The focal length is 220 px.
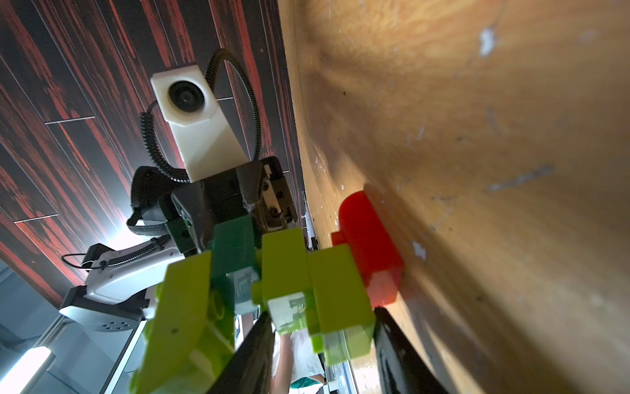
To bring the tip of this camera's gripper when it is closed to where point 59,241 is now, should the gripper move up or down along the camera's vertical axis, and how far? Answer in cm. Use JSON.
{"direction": "down", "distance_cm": 9.4}

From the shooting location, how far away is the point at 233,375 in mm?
63

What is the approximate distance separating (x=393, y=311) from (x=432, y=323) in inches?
1.38

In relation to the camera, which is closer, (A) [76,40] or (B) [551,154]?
(B) [551,154]

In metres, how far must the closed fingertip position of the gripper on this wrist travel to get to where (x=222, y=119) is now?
0.144

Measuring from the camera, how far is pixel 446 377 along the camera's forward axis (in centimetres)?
6.9

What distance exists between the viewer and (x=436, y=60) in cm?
4.9

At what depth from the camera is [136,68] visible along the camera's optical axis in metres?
0.557

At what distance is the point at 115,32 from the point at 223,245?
713mm

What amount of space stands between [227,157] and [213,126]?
0.024 meters

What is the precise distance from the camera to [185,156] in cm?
16.4

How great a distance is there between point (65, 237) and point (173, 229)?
0.923 metres

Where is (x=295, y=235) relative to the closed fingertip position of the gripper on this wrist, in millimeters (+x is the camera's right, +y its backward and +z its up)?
(-11, -2, 34)

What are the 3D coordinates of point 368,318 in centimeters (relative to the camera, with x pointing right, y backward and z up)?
(1.6, -7.2, -3.8)

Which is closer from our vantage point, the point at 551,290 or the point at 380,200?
the point at 551,290

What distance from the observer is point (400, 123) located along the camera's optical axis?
0.221 feet

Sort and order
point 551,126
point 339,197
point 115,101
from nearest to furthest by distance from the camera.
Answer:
point 551,126 → point 339,197 → point 115,101

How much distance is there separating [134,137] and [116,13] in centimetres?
27.1

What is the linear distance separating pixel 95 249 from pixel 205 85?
31.9 centimetres

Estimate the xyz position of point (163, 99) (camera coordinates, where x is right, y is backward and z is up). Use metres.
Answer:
(-0.103, -0.145, 0.059)

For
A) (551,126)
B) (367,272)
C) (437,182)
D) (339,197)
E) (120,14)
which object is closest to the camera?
(551,126)

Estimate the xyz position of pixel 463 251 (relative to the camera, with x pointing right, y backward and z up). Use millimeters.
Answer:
(33, -51, -12)

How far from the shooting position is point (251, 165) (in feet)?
0.555

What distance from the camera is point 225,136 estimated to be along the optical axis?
0.169 m

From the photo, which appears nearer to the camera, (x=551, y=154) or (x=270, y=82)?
(x=551, y=154)

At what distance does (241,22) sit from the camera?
0.552 m

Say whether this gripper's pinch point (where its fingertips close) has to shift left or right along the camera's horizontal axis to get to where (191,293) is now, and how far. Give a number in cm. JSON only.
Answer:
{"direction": "left", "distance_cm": 4.9}
